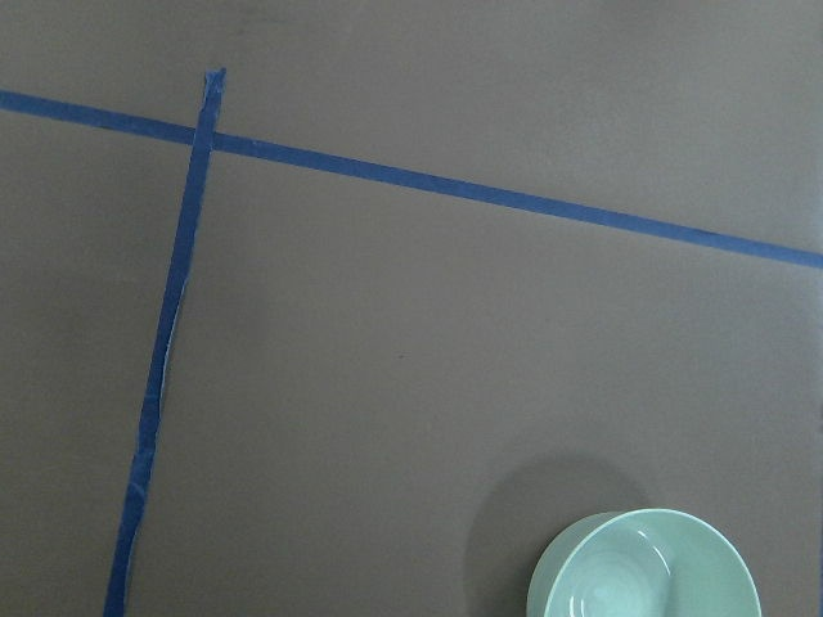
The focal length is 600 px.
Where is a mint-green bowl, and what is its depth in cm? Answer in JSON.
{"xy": [641, 562], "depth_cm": 33.0}
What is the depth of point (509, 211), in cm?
34.3
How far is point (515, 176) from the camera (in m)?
0.346
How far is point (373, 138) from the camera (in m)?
0.331
